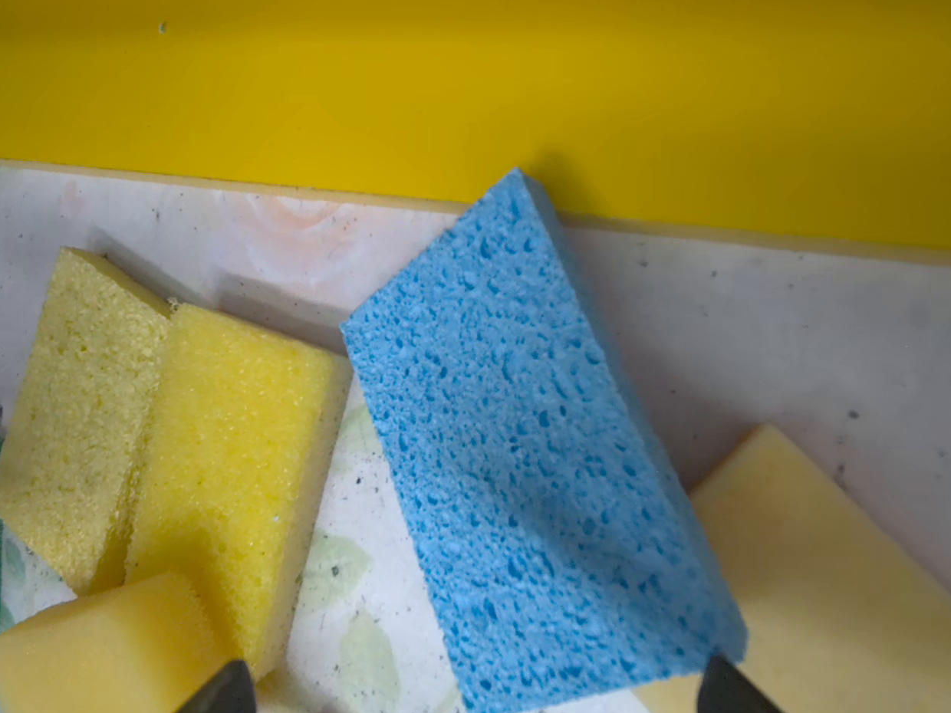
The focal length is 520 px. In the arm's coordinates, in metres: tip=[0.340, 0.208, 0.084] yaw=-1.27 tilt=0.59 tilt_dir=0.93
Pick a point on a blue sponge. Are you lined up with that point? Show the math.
Blue sponge: pixel (578, 591)
Where the gripper would land: (528, 603)
Error right in the picture ≈ 0.013 m
Error up in the picture ≈ 0.006 m
Picture right, in the arm's axes = (cos(yaw), sin(yaw)) = (cos(-1.27), sin(-1.27)) = (0.296, -0.955)
Picture up, in the arm's axes = (-sin(yaw), cos(yaw)) = (0.955, 0.296)
Move = error right * picture right + error up * picture up = 0.013 * (0.296, -0.955) + 0.006 * (0.955, 0.296) = (0.010, -0.011) m
New position = tip + move = (0.340, 0.208) + (0.010, -0.011) = (0.350, 0.197) m
Distance to move = sqrt(0.010^2 + (-0.011)^2) = 0.015 m
Lined up (within 0.02 m)? 0.015 < 0.02, so yes
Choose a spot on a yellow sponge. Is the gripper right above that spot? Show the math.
Yellow sponge: pixel (62, 479)
Where the gripper would land: (528, 603)
Error right in the picture ≈ -0.212 m
Error up in the picture ≈ 0.016 m
Picture right, in the arm's axes = (cos(yaw), sin(yaw)) = (cos(-1.27), sin(-1.27)) = (0.296, -0.955)
Picture up, in the arm's axes = (-sin(yaw), cos(yaw)) = (0.955, 0.296)
Move = error right * picture right + error up * picture up = -0.212 * (0.296, -0.955) + 0.016 * (0.955, 0.296) = (-0.047, 0.207) m
New position = tip + move = (0.340, 0.208) + (-0.047, 0.207) = (0.293, 0.415) m
Distance to move = sqrt((-0.047)^2 + 0.207^2) = 0.212 m
Lined up (within 0.02 m)? 0.212 >= 0.02, so no
